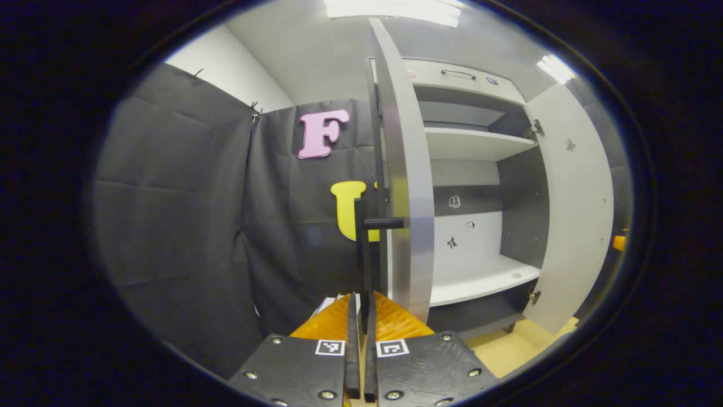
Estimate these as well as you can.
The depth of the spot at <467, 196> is 15 inches.
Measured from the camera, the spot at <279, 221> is 22 inches away.
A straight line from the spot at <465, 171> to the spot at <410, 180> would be 15 inches long.
